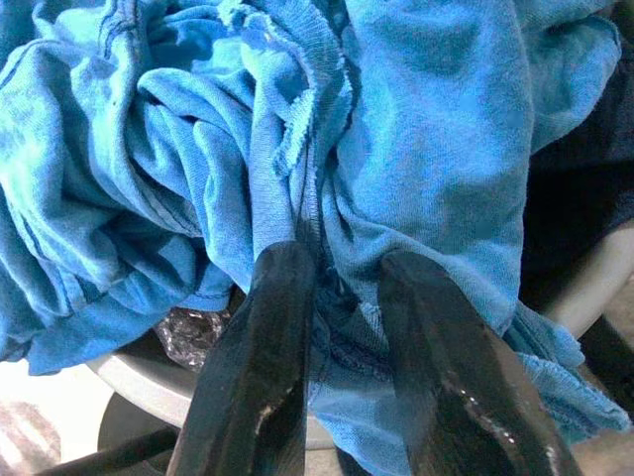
Input: Give the 3D distance separating the point at (529, 362) and the point at (210, 44). Report lengths in cm.
Output: 13.5 centimeters
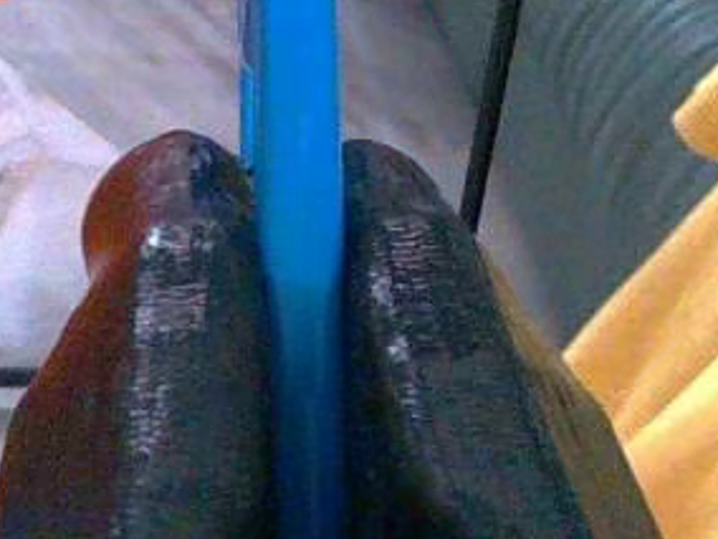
Input: Give the 3D distance separating the point at (29, 272) and the point at (107, 494). Report lengths in cm.
Output: 94.1 centimeters
